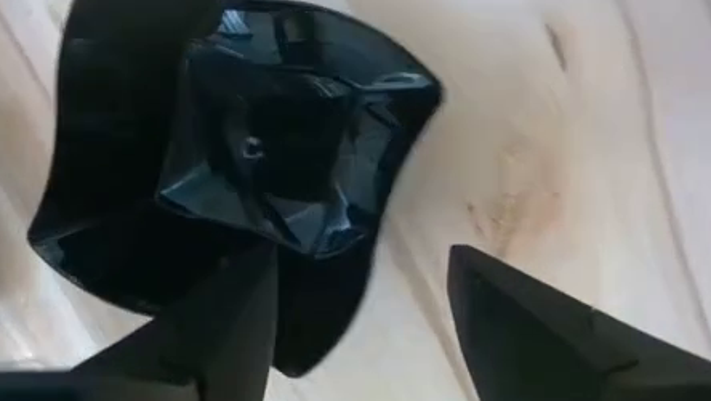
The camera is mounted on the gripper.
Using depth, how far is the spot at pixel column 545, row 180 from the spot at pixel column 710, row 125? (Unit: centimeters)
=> 4.6 centimeters
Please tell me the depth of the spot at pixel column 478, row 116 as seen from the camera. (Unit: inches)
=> 6.1 inches
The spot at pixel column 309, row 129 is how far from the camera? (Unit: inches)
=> 4.7 inches
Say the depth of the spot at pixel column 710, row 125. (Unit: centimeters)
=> 15.2 centimeters
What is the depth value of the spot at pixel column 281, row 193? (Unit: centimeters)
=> 12.4 centimeters
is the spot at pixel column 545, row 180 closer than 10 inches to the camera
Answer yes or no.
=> yes
